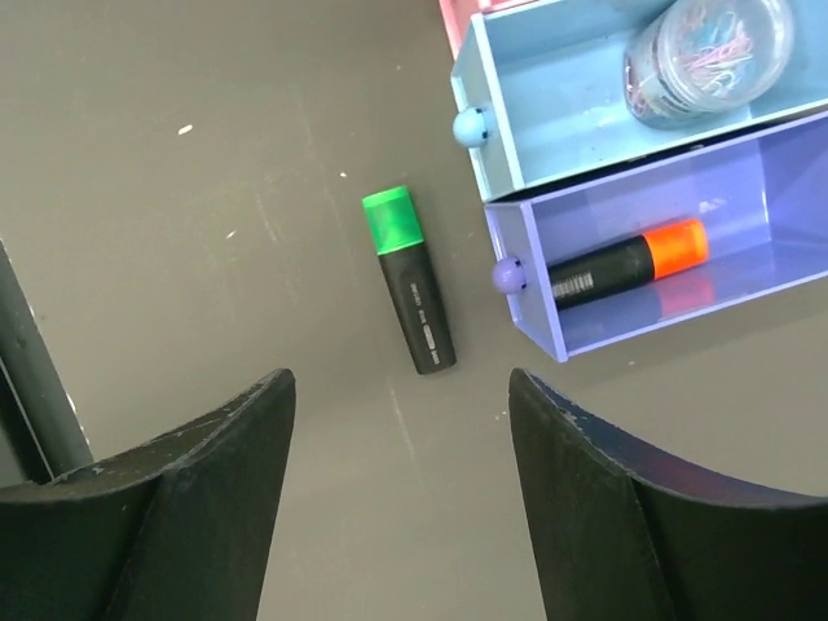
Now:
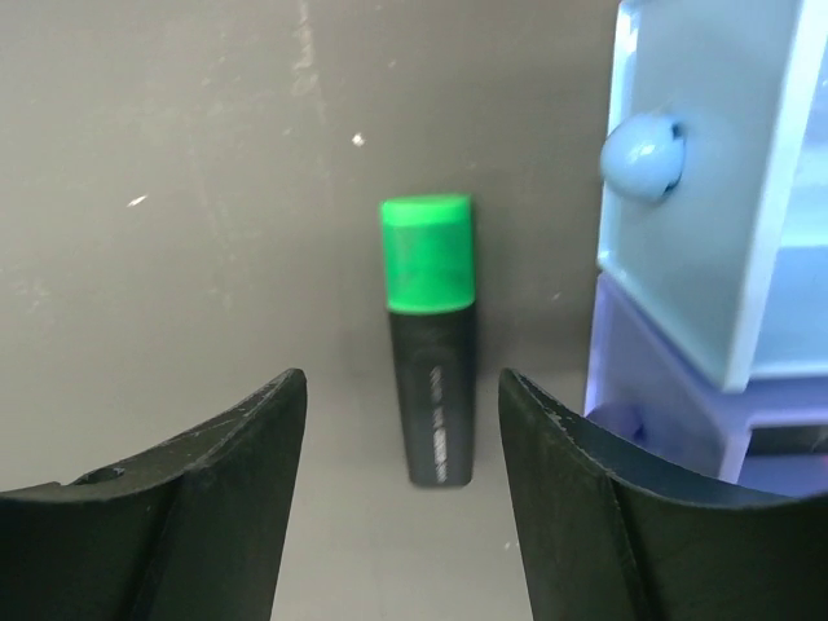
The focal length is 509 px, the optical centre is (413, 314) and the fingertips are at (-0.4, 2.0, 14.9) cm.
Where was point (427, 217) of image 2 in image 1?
[387, 198]
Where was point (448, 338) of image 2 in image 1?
[414, 261]
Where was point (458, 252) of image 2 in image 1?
[408, 214]
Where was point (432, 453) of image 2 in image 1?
[425, 342]
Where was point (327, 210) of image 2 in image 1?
[334, 215]
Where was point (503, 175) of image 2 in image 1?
[422, 172]
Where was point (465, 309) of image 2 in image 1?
[419, 243]
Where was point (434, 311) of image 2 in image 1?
[402, 247]
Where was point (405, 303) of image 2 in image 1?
[386, 248]
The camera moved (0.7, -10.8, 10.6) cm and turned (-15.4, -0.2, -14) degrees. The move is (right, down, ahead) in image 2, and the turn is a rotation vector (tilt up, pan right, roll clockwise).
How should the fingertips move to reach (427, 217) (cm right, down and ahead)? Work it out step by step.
In image 1: (387, 198)
Lens distortion: small
Corrected for the turn = (387, 198) rotated by (15.4, 0.2, 14) degrees = (436, 39)
Parallax in y = 39 - 217 = -178 px
Pixels from centre = 39 - 314 = -275 px
Depth = (focal length · move down - pixels from centre · move ahead) / parallax = (509 · (-10.8) - (-275) · 10.6) / (-178) = (-5497.2 - (-2915)) / (-178) = -2582.2 / (-178) = 14.5 cm
Right of the camera = (x - centre x) · depth / focal length = (427 - 413) · 14.5 / 509 = 0.4 cm
Down from the camera = (y - centre y) · depth / focal length = (217 - 314) · 14.5 / 509 = -2.8 cm
Offset = (right, down, depth) - fingertips = (0.4, -2.8, 14.5) - (-0.4, 2.0, 14.9) = (0.8, -4.8, -0.4) cm
Between the fingers? no
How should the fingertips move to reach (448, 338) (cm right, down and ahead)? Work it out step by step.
In image 1: (414, 261)
Lens distortion: small
Corrected for the turn = (414, 261) rotated by (15.4, 0.2, 14) degrees = (447, 119)
Parallax in y = 119 - 338 = -219 px
Pixels from centre = 119 - 314 = -195 px
Depth = (focal length · move down - pixels from centre · move ahead) / parallax = (509 · (-10.8) - (-195) · 10.6) / (-219) = (-5497.2 - (-2067)) / (-219) = -3430.2 / (-219) = 15.7 cm
Right of the camera = (x - centre x) · depth / focal length = (448 - 413) · 15.7 / 509 = 1.1 cm
Down from the camera = (y - centre y) · depth / focal length = (338 - 314) · 15.7 / 509 = 0.7 cm
Offset = (right, down, depth) - fingertips = (1.1, 0.7, 15.7) - (-0.4, 2.0, 14.9) = (1.5, -1.3, 0.8) cm
Between the fingers? maybe
